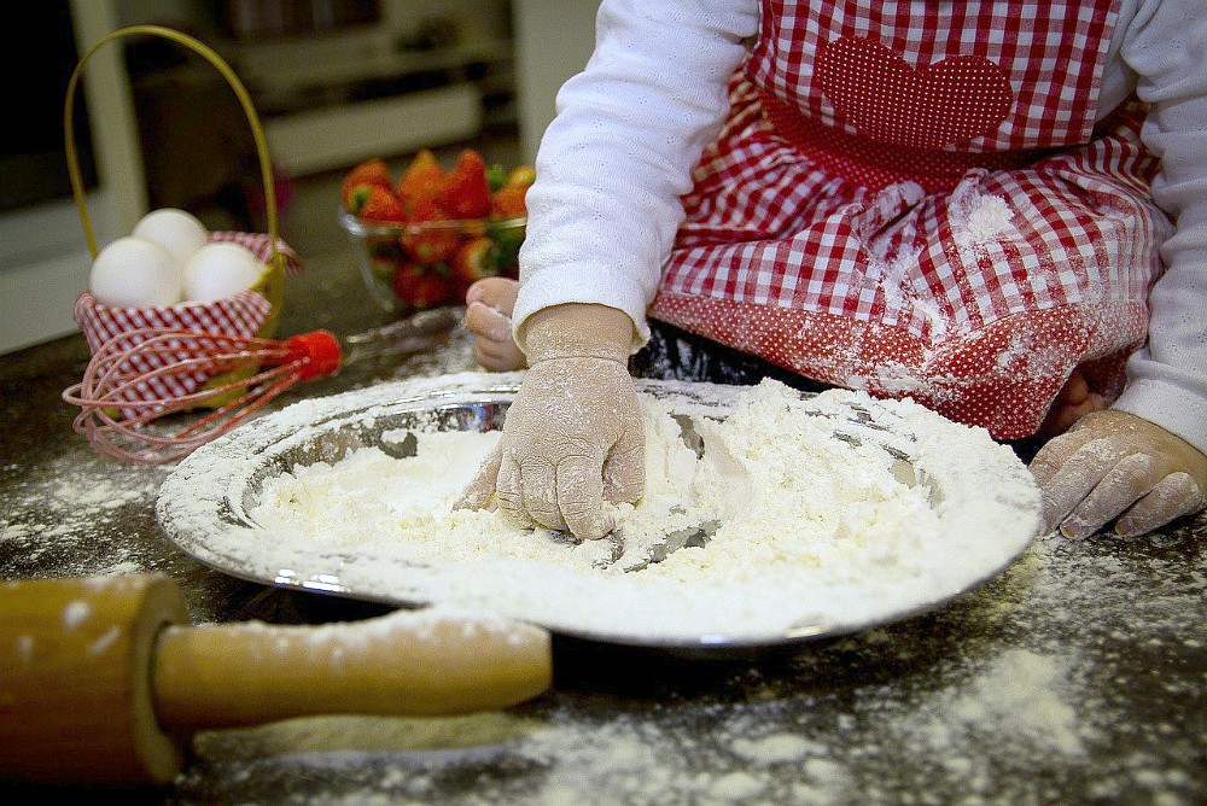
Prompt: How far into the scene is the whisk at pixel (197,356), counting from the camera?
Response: about 102.1 cm

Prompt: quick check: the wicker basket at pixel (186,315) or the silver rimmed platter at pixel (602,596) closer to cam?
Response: the silver rimmed platter

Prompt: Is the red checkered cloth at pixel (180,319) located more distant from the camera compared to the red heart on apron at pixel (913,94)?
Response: yes

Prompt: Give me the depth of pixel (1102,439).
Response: about 80.4 cm

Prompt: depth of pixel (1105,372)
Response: about 91.5 cm

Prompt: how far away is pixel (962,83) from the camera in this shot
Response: about 85.8 cm

